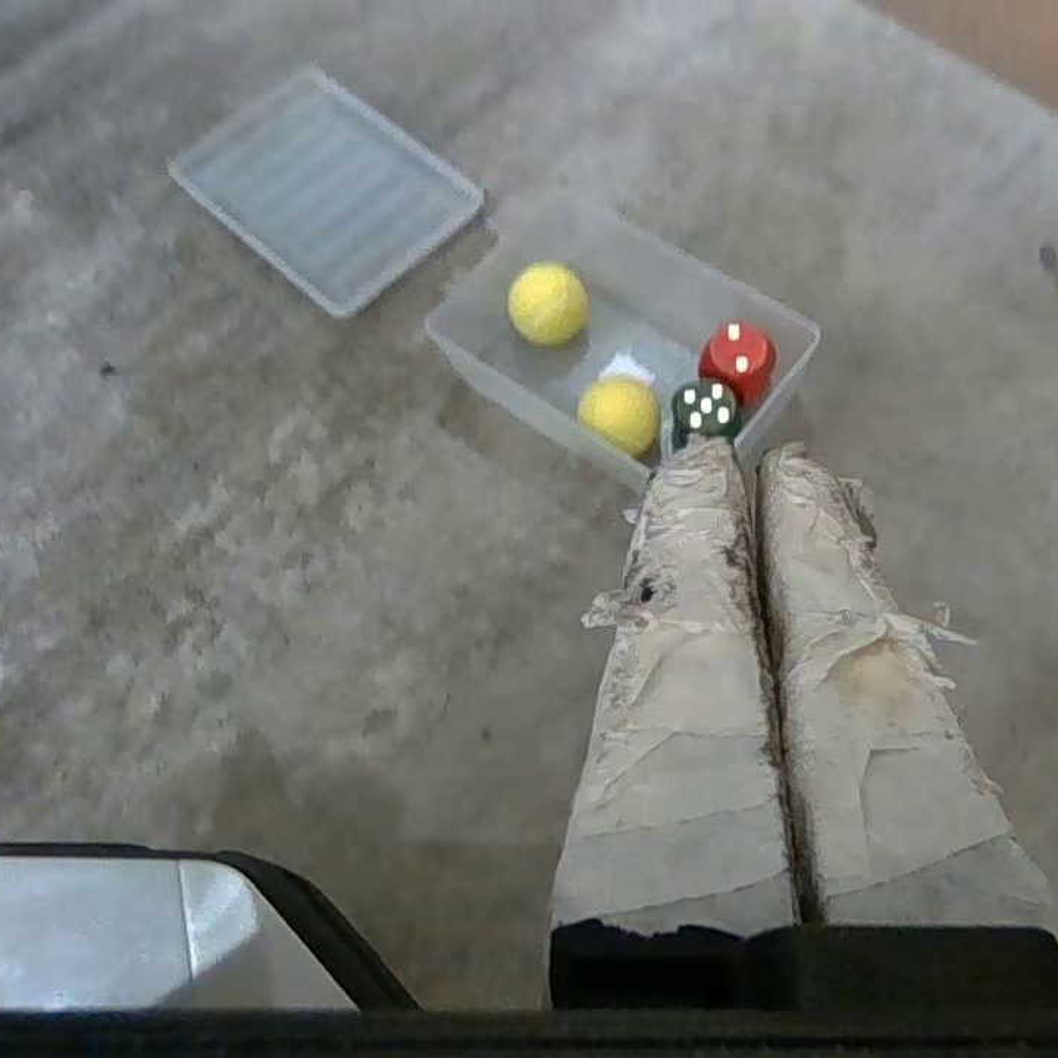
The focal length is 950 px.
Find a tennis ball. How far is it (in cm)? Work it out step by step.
Pixel: (548, 306)
Opposite edges: (547, 262), (547, 346)
Apparent size = 346 - 262 = 84 px
Actual size ≈ 7.0 cm
Depth = focal length · actual size / apparent size = 950 · 7.0 / 84 = 79.2 cm
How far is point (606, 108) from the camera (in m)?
0.942
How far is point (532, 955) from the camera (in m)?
0.638
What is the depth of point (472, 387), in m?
0.815
